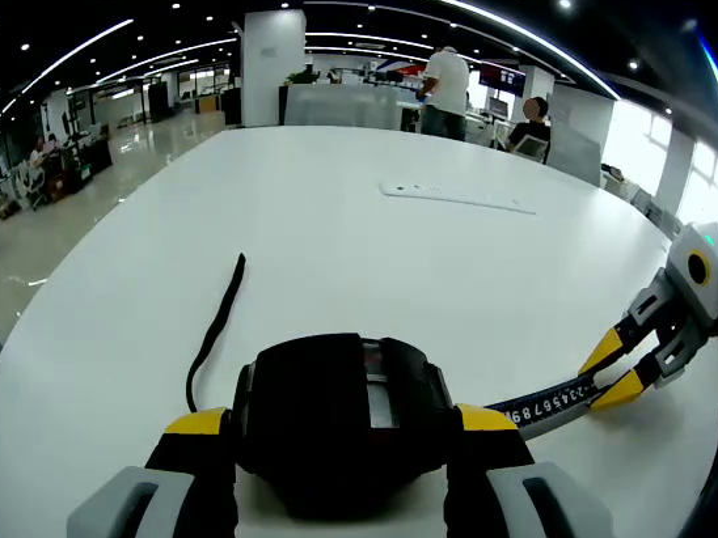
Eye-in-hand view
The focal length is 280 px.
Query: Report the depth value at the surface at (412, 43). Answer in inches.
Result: about 186.0 in
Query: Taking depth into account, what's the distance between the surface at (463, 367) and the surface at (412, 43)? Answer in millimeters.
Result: about 7020 mm
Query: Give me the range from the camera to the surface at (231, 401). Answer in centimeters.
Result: about 14.1 cm
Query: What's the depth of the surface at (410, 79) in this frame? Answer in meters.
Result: about 4.482 m
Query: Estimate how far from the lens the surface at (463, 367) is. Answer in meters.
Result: about 0.178 m
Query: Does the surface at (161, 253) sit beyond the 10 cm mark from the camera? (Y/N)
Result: Y
